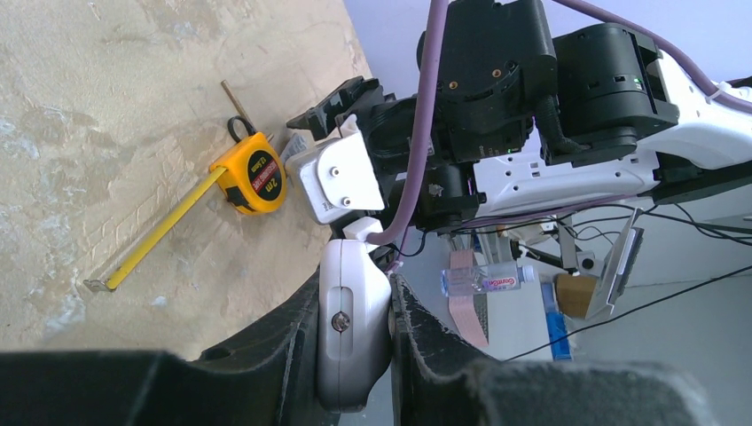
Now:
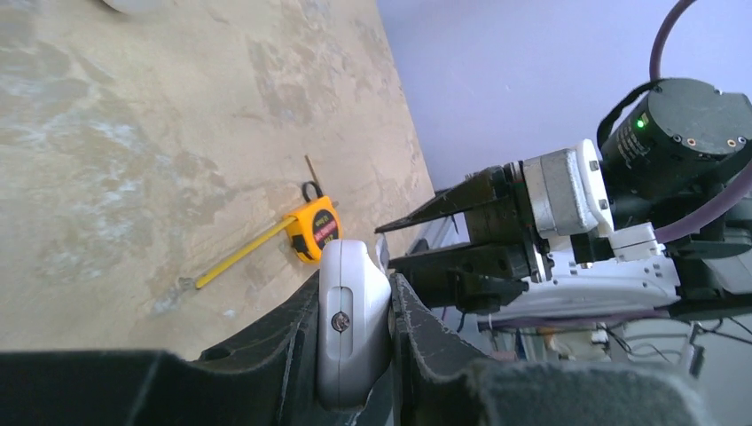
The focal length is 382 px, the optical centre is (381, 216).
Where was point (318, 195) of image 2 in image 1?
[249, 132]
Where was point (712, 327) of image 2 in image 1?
[647, 209]
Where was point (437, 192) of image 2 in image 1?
[385, 97]
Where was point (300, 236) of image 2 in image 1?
[235, 188]
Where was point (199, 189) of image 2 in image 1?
[74, 157]
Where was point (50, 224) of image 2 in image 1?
out of view
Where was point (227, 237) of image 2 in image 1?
[134, 211]
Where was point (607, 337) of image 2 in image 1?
[556, 226]
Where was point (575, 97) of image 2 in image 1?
out of view
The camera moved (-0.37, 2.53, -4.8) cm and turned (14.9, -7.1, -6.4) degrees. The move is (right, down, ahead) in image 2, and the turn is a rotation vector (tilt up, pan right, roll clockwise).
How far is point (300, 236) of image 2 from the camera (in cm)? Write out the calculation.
Match in image 1: (235, 188)
Lens distortion: small
With the camera's turn undone = (235, 188) rotated by (-14.9, 7.1, 6.4) degrees = (284, 274)
Parallax in y = 274 − 236 = 38 px
Pixels from centre = 274 − 216 = 58 px
Depth = (focal length × move down − pixels from centre × move ahead) / parallax = (382 × 2.53 − 58 × (-4.8)) / 38 = (966.46 − (-278.4)) / 38 = 1244.86 / 38 = 32.8 cm
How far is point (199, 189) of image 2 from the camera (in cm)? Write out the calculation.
Match in image 1: (74, 157)
Lens distortion: small
With the camera's turn undone = (74, 157) rotated by (-14.9, 7.1, 6.4) degrees = (151, 229)
Parallax in x = 151 − 199 = -48 px
Pixels from centre = 151 − 381 = -230 px
Depth = (focal length × move right − pixels from centre × move ahead) / parallax = (382 × (-0.37) − (-230) × (-4.8)) / (-48) = (-141.34 − 1104) / (-48) = -1245.34 / (-48) = 25.9 cm
